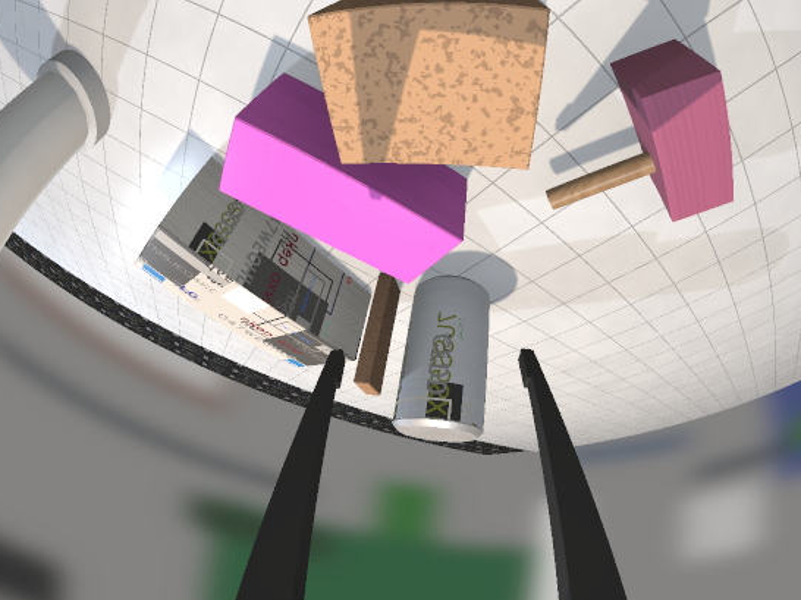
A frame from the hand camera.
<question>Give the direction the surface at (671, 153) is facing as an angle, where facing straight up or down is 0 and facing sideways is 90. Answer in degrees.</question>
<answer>0 deg.</answer>
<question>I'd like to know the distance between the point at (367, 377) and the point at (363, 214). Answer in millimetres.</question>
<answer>122 millimetres.</answer>
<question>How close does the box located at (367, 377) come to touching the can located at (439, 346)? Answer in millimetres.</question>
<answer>13 millimetres.</answer>
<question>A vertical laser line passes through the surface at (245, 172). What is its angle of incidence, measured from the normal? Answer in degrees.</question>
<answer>0 deg.</answer>
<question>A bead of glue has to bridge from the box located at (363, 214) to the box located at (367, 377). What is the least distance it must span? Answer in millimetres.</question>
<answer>64 millimetres.</answer>
